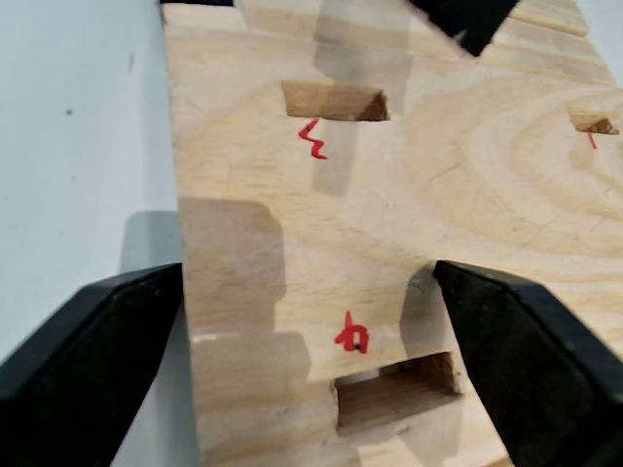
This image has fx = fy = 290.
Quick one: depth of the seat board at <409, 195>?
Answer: It's 10.5 cm away.
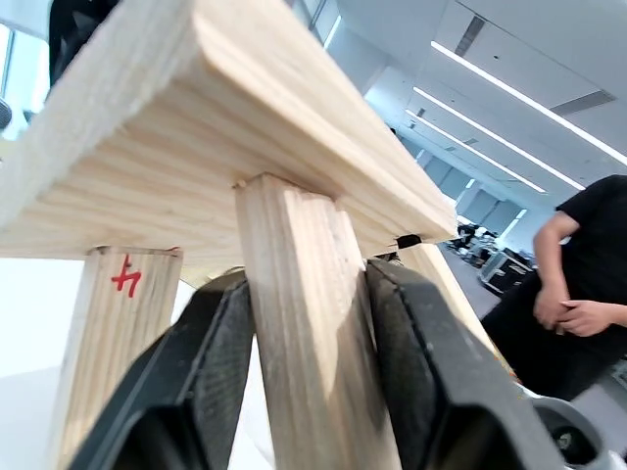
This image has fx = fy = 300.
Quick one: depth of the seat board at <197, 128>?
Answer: It's 6.2 cm away.
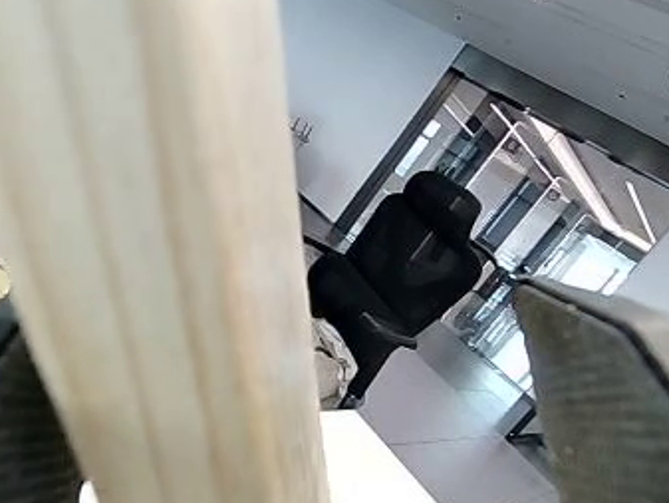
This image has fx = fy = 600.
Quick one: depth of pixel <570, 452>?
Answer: It's 7.9 cm away.
